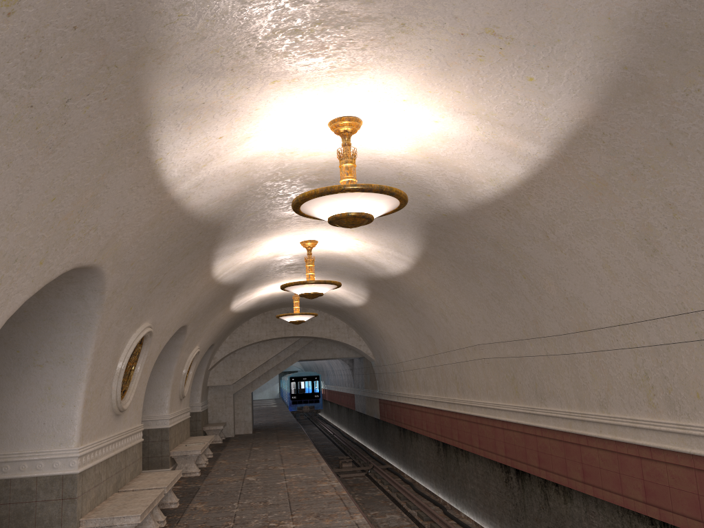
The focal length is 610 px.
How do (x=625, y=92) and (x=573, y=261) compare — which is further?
(x=573, y=261)

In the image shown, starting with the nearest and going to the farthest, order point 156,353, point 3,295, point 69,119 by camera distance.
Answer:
point 69,119, point 3,295, point 156,353

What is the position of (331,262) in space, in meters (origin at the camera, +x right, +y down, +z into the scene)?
(-0.41, -0.03, 11.84)

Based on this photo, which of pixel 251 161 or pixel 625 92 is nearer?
pixel 625 92

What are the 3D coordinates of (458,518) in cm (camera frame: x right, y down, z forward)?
(203, 488, 1168)

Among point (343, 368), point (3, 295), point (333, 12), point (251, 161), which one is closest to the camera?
point (333, 12)

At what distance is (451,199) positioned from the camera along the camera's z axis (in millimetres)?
6879

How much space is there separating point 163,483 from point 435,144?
5.84 meters

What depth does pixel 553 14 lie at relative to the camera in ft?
11.9

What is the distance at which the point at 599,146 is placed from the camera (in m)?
4.64

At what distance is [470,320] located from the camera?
9.81 m

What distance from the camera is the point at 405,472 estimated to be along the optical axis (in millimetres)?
16912

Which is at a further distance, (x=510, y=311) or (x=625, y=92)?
(x=510, y=311)

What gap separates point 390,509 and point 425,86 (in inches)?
429

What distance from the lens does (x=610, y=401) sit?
6.49 meters

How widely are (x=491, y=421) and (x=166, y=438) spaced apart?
20.9 feet

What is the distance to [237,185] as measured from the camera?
631 cm

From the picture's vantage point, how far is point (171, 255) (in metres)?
7.04

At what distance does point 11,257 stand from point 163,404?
898 centimetres

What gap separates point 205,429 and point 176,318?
370 inches

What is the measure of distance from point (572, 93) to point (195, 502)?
26.6 feet

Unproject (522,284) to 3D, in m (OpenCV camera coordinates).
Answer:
(2.10, 0.26, 7.49)

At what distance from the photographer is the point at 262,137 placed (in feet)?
17.5
